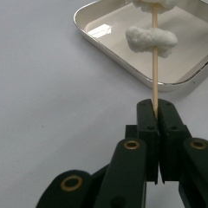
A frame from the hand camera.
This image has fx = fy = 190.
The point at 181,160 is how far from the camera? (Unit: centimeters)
Its depth is about 6.9 centimeters.

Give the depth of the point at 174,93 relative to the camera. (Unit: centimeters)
It's roughly 16.9 centimeters from the lens.

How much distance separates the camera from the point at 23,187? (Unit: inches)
Approximately 5.3 inches.

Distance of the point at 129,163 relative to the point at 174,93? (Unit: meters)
I get 0.126 meters.

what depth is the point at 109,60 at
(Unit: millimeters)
Roughly 198 millimeters from the viewpoint.

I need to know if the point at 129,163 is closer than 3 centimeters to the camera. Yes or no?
no

